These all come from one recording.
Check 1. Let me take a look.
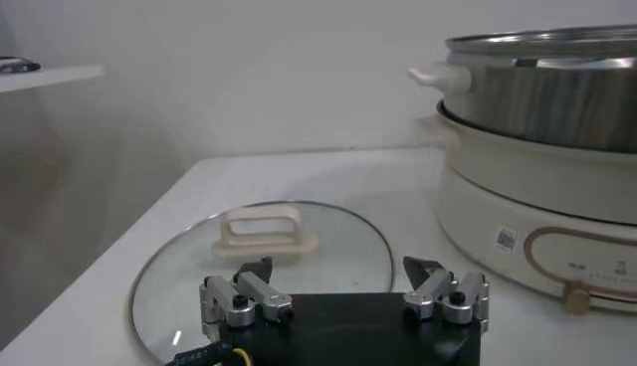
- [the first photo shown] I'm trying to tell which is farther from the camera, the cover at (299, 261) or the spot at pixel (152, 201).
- the spot at pixel (152, 201)
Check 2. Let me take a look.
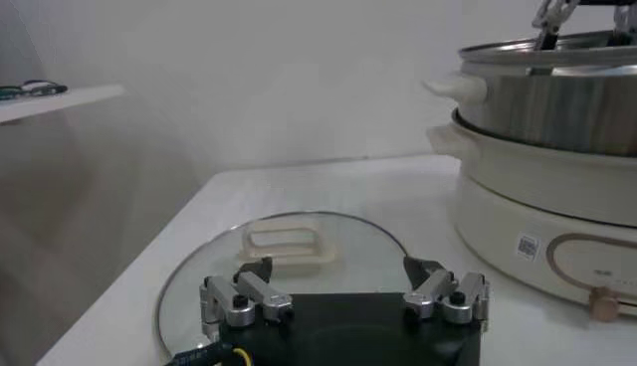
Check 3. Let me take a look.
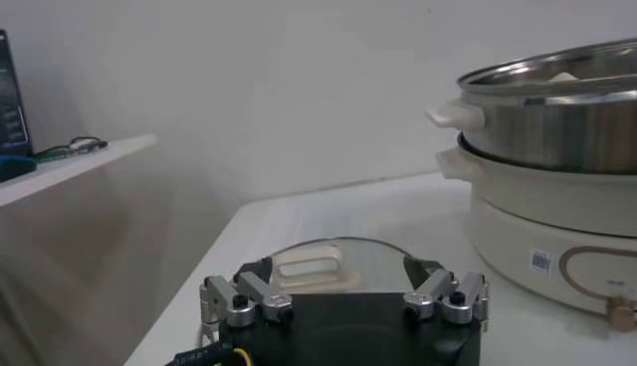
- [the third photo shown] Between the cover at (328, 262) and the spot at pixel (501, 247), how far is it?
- ~19cm
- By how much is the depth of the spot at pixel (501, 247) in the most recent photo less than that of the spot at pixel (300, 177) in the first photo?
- 24cm
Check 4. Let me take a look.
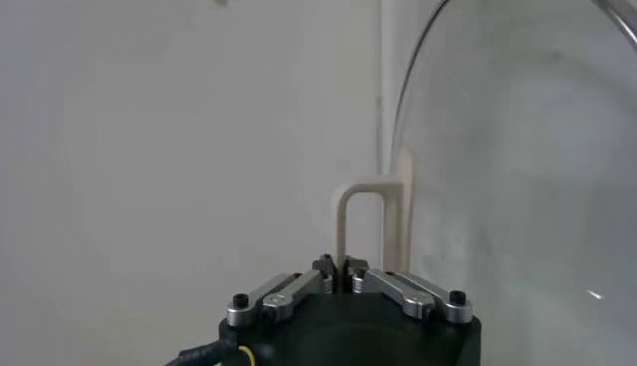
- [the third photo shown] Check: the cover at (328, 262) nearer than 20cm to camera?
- nope
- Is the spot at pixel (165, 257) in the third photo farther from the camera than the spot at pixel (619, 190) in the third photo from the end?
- yep
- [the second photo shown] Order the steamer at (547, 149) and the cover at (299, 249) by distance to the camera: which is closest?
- the steamer
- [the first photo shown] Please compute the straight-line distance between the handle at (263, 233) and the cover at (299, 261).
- ~5cm
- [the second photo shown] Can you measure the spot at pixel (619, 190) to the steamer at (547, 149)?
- ~5cm
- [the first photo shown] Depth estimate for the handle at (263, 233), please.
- ~35cm
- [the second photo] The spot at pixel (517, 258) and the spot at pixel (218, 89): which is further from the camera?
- the spot at pixel (218, 89)
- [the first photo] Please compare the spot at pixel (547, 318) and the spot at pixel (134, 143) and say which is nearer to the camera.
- the spot at pixel (547, 318)
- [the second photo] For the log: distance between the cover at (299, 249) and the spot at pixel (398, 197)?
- ~23cm
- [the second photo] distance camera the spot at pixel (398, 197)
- ~53cm
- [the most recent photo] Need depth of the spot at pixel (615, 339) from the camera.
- ~13cm
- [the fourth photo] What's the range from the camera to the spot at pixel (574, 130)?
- ~14cm
